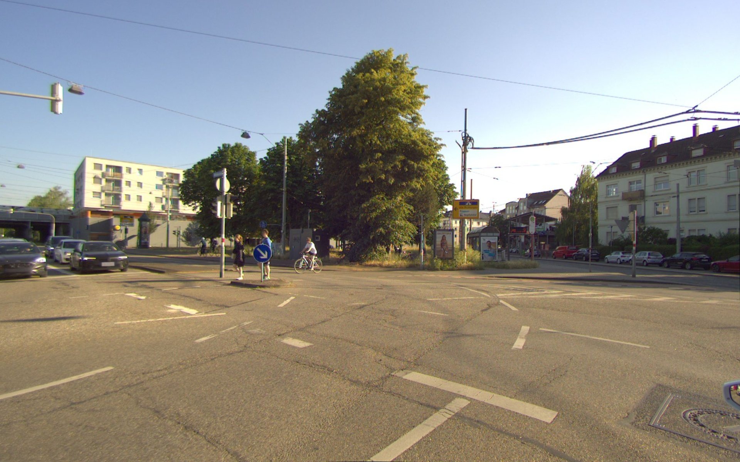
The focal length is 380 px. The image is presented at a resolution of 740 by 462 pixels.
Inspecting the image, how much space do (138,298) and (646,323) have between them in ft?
34.8

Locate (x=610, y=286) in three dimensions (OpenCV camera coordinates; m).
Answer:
(8.35, 1.78, 13.32)

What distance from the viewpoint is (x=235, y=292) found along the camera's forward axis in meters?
10.0

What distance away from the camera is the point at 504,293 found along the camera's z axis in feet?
33.0

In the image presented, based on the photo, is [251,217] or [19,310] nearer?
[19,310]

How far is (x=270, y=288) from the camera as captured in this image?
10.7m

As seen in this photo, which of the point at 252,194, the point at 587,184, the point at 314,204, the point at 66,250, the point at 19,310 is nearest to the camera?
the point at 19,310

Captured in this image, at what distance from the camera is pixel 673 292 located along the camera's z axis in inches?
478

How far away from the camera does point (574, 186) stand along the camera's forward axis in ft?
226

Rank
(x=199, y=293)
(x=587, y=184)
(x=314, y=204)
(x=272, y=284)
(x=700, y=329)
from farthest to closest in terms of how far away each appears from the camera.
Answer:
(x=587, y=184)
(x=314, y=204)
(x=272, y=284)
(x=199, y=293)
(x=700, y=329)

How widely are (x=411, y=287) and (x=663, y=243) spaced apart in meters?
41.6

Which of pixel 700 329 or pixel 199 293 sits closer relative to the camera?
pixel 700 329

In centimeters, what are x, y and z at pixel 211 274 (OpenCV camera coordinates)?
(-634, 155, 1493)

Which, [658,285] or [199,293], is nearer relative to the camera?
[199,293]

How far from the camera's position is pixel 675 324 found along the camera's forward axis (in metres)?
6.65

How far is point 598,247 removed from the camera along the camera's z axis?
173 feet

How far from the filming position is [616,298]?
32.0 ft

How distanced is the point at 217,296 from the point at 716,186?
60.4 meters

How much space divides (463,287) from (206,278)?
29.2ft

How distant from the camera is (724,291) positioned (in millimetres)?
12538

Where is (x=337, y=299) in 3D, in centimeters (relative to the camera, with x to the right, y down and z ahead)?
(-83, 148, 891)

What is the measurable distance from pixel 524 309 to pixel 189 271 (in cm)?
1407

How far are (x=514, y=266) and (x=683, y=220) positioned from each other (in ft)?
137
